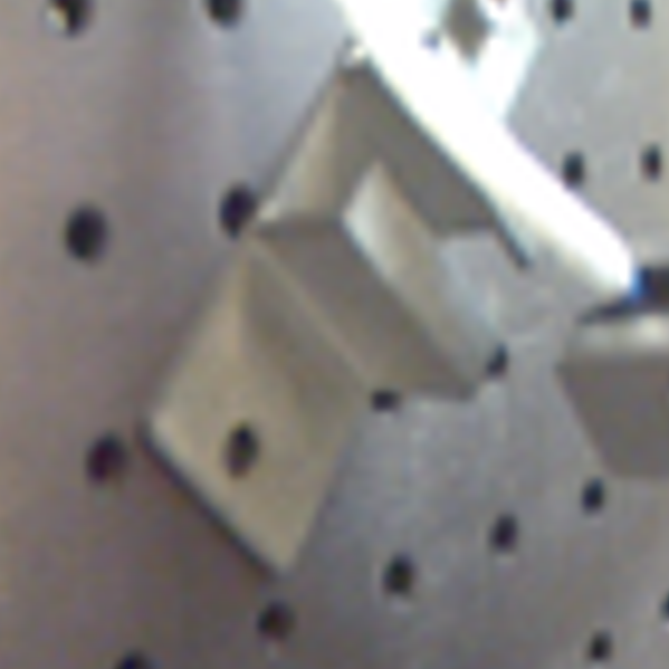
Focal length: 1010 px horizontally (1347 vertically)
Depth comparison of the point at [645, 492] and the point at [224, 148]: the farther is the point at [645, 492].
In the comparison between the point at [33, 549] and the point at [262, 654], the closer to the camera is the point at [33, 549].
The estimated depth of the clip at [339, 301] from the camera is 148 mm.
